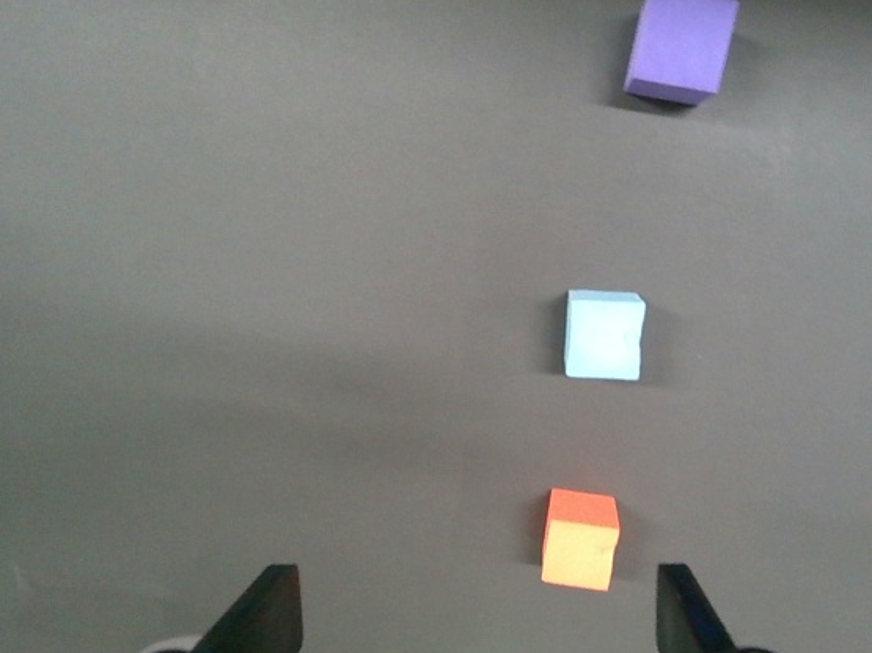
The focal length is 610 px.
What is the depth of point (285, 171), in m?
0.525
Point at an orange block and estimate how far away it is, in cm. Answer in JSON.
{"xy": [582, 529], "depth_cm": 52.7}
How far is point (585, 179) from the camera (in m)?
0.508
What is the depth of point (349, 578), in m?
0.625
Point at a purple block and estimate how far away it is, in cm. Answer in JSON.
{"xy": [685, 27], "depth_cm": 42.3}
